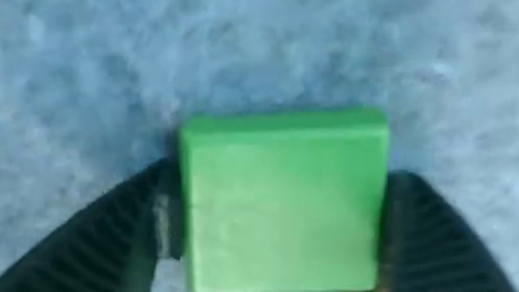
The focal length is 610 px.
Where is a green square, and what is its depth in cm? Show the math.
Location: (284, 188)
Edges: (186, 205), (383, 198)
Size in the image = sqrt((383 - 186)**2 + (205 - 198)**2) = 197 px
Physical size ~ 3.2 cm
Distance from the camera = focal length * physical size / size in the image = 610 * 3.2 / 197 = 9.9 cm
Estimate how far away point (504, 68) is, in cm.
9.7
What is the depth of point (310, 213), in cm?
10.2
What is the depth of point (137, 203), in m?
0.101
